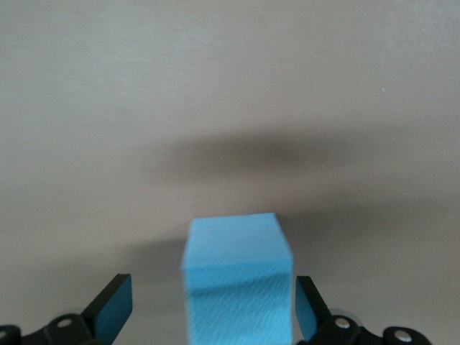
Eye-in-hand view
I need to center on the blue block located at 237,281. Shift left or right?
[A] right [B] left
[A]
